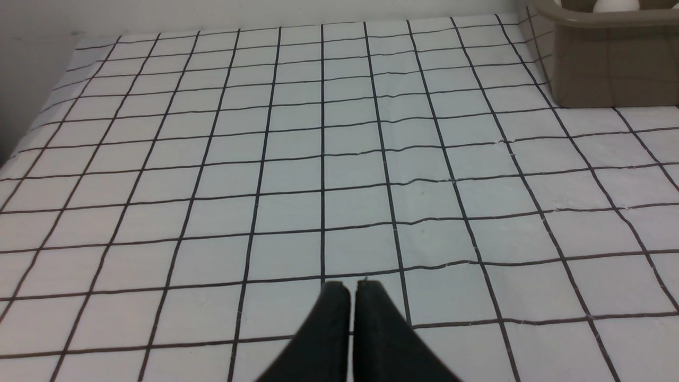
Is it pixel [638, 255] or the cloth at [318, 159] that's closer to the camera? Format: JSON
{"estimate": "pixel [638, 255]"}
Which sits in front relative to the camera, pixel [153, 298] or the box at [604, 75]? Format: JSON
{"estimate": "pixel [153, 298]"}
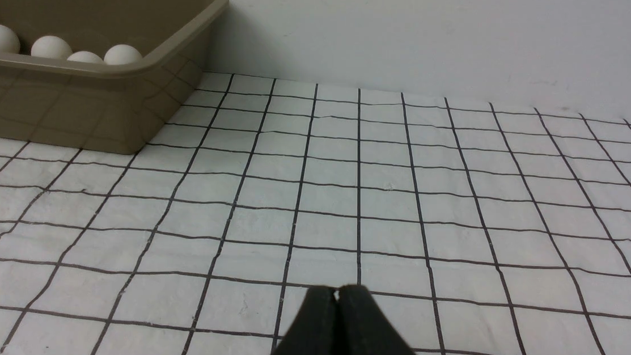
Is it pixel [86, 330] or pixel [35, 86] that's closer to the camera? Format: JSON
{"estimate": "pixel [86, 330]"}
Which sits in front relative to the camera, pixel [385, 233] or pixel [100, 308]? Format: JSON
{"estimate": "pixel [100, 308]"}
